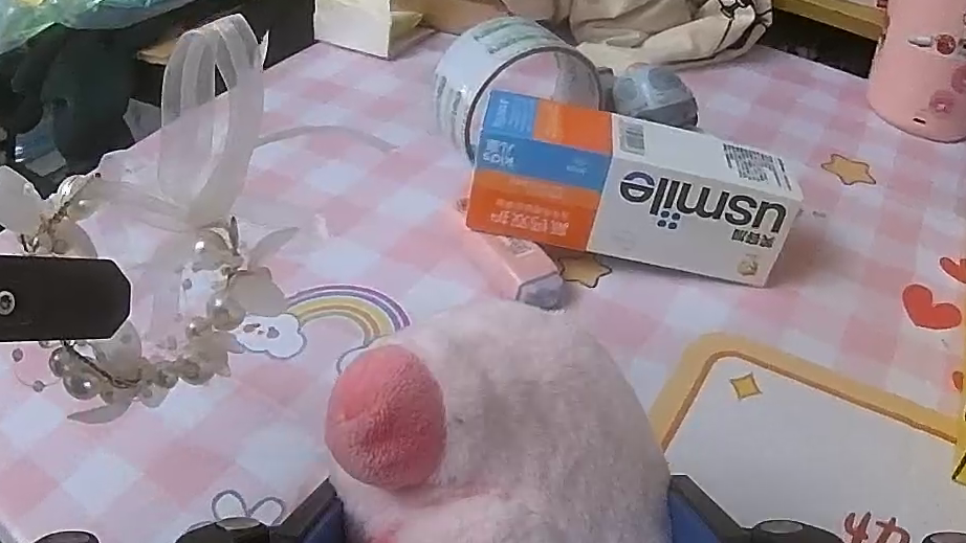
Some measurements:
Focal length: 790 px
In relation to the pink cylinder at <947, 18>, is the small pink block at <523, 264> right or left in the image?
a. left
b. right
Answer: a
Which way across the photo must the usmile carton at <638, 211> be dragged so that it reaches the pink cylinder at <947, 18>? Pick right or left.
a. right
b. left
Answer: a
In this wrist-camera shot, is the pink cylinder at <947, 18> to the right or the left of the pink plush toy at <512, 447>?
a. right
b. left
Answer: a
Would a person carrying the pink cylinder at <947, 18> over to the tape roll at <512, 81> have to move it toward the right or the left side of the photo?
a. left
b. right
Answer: a
